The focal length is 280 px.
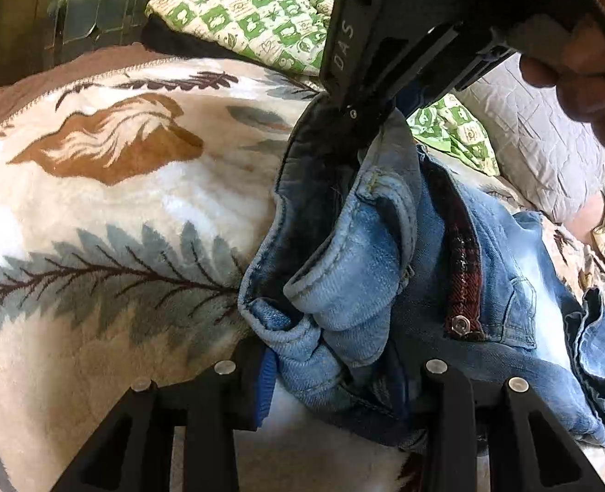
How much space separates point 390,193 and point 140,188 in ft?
0.447

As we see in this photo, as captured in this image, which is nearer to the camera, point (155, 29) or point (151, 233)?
point (151, 233)

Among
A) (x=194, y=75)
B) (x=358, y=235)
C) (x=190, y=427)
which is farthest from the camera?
(x=194, y=75)

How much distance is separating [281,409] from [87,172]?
0.561 feet

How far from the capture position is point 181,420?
6.5 centimetres

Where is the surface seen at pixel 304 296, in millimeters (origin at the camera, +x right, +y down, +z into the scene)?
(1, 15, 83)

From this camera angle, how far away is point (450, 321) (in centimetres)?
11.2

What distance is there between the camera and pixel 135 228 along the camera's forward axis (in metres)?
0.128

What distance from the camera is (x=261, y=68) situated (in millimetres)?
360

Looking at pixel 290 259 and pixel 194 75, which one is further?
pixel 194 75

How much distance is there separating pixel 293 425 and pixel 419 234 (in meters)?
0.105

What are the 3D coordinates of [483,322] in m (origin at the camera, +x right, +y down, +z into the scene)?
(0.086, 0.038, 0.113)

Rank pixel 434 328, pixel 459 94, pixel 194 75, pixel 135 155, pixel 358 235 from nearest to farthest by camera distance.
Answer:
pixel 358 235 → pixel 434 328 → pixel 135 155 → pixel 194 75 → pixel 459 94

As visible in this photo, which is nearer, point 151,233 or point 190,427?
point 190,427

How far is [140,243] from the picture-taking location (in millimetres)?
124

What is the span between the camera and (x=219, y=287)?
0.125m

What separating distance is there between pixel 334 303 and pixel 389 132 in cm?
6.4

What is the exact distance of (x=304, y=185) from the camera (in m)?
0.129

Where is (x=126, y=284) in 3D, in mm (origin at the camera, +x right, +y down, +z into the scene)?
(-79, 17, 109)

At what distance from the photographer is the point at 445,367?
7.1cm

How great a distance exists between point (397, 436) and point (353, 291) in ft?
0.214

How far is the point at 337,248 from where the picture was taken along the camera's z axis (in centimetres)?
8.2

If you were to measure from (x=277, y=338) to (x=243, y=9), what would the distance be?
45.2cm
